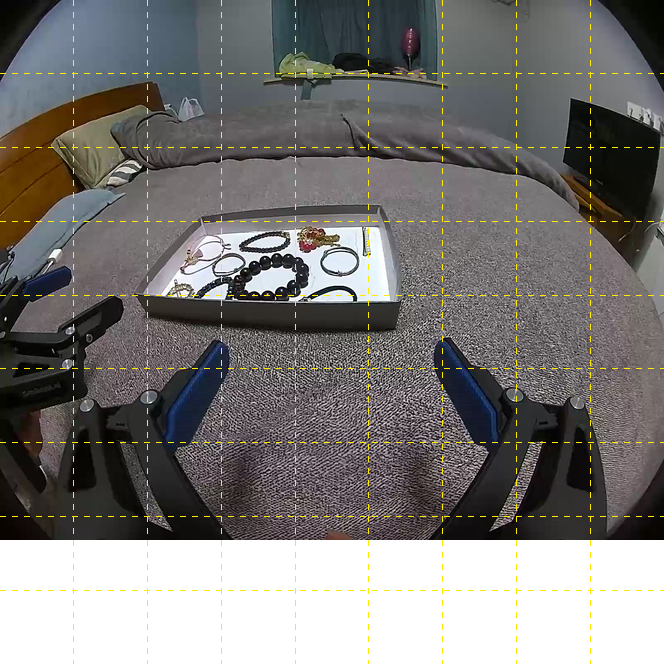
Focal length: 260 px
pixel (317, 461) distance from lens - 5.4 inches
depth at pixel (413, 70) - 69.6 inches
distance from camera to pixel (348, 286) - 10.8 inches
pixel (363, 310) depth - 8.4 inches
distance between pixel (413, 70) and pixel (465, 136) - 75.8 inches
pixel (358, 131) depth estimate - 26.2 inches
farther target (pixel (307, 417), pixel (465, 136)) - pixel (465, 136)
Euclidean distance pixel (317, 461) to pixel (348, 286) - 7.1 inches
